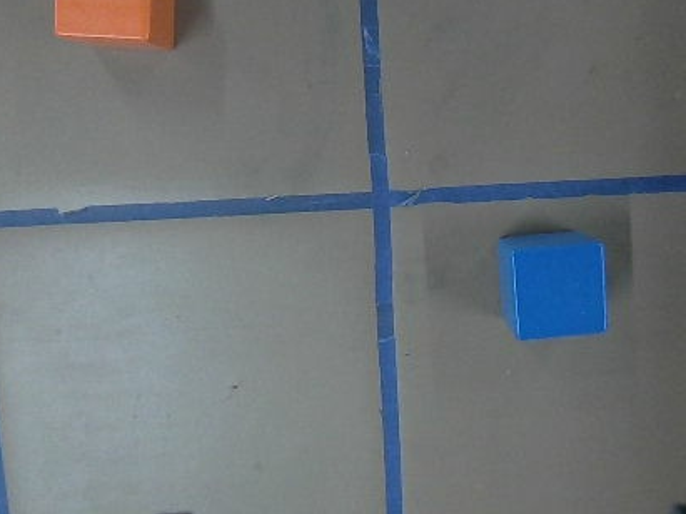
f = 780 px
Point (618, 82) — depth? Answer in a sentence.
It's 432 mm away.
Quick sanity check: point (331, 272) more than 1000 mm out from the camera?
Nope
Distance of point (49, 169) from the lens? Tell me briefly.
About 457 mm from the camera.
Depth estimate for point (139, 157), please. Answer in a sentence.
The depth is 453 mm.
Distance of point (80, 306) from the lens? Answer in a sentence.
It's 469 mm away.
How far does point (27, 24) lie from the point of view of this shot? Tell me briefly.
445 mm, roughly.
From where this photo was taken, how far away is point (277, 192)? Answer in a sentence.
It's about 452 mm away.
